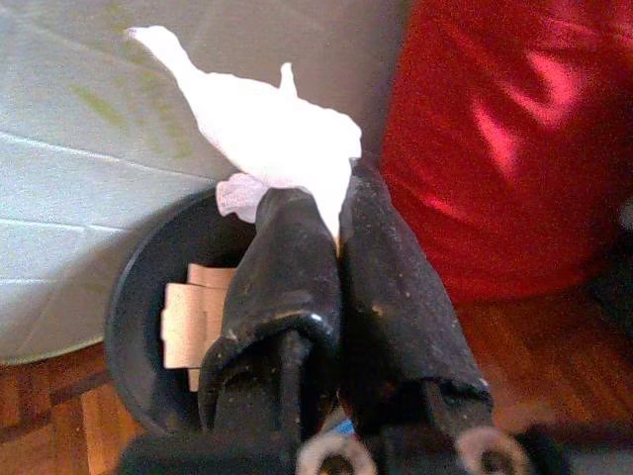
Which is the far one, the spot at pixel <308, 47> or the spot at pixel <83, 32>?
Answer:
spot at pixel <308, 47>
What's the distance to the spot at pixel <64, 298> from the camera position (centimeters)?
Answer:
53.4
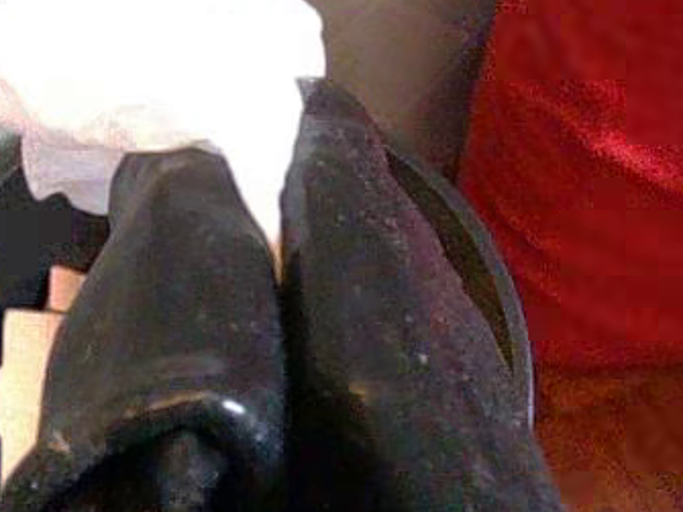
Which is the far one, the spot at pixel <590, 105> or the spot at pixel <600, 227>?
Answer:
spot at pixel <600, 227>
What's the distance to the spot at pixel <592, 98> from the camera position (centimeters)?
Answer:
40.4
